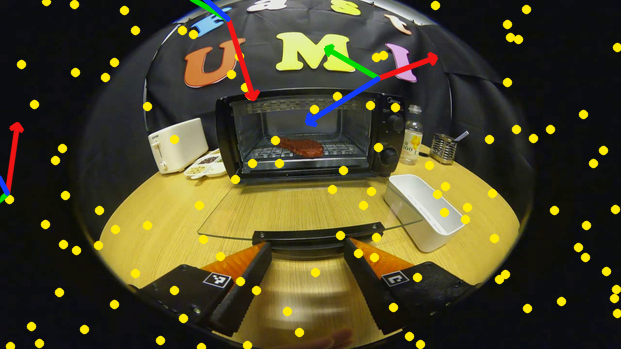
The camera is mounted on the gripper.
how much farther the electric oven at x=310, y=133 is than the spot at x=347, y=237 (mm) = 307
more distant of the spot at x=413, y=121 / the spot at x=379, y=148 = spot at x=413, y=121
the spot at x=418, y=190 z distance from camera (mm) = 219
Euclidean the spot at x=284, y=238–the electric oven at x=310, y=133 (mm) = 383
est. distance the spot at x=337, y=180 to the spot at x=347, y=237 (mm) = 168
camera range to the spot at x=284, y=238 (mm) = 141
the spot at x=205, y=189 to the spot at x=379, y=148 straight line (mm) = 363
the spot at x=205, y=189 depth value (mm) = 286
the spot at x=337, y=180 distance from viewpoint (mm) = 298
